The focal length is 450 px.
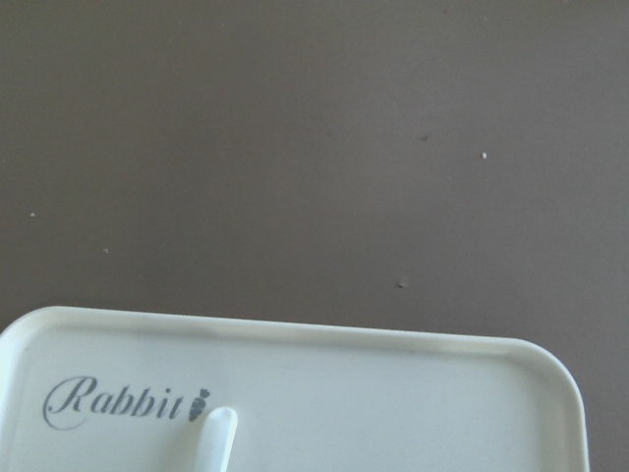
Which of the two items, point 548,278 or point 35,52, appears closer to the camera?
point 548,278

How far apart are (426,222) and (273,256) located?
92 millimetres

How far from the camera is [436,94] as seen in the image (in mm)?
292

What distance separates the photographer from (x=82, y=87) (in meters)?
0.297

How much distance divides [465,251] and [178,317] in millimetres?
166

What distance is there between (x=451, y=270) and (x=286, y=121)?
13.7 cm

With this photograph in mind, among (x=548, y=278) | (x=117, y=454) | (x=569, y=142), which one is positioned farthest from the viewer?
(x=569, y=142)

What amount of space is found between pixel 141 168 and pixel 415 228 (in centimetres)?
17.1

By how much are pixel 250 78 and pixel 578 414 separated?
0.271 m

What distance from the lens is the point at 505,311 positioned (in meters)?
0.255

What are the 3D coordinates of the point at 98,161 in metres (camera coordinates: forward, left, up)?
(0.283, 0.135, 0.045)

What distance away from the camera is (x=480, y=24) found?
1.005 ft

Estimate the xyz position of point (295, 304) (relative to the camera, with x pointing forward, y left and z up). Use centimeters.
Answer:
(25.7, 1.2, -4.0)

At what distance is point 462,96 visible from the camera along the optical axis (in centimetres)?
29.1

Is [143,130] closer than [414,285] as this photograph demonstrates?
No

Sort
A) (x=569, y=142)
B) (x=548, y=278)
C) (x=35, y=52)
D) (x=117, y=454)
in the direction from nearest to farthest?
(x=117, y=454) → (x=548, y=278) → (x=569, y=142) → (x=35, y=52)

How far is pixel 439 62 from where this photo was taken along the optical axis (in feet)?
0.980

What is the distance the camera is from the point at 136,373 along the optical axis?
0.246 meters

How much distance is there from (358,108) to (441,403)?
0.181 m

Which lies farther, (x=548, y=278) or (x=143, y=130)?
(x=143, y=130)

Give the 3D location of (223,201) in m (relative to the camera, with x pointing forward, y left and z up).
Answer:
(0.275, 0.056, 0.020)

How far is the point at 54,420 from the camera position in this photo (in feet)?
0.787

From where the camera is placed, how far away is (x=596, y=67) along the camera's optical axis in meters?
0.296
